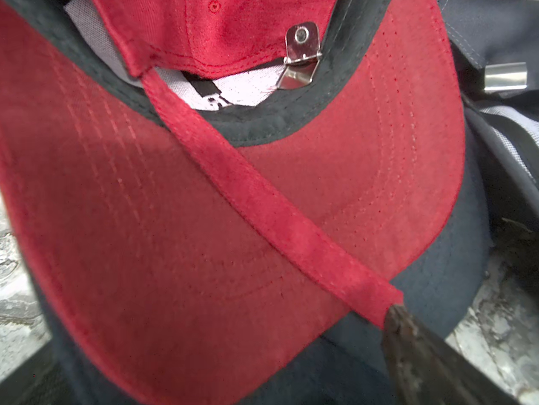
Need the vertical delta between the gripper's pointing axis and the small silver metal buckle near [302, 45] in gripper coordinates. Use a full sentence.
In the tool frame, the up-or-down offset from the tool line to the small silver metal buckle near [302, 45] is 2.9 inches up.
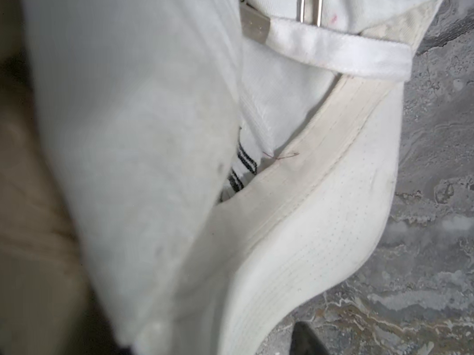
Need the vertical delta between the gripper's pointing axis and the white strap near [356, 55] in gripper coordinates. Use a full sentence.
In the tool frame, the up-or-down offset from the tool line to the white strap near [356, 55] is 2.8 inches up.
